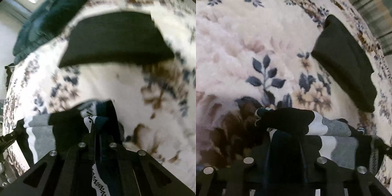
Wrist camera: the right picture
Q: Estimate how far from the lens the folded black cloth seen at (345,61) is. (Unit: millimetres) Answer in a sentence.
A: Its depth is about 343 mm.
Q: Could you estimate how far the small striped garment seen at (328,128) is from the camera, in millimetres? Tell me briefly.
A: Maybe 179 mm.
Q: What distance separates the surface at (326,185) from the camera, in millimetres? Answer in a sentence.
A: Its depth is about 55 mm.
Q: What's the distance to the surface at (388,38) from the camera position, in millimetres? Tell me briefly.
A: 1146 mm.
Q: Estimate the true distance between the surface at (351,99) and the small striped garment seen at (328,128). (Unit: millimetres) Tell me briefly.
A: About 229 mm apart.
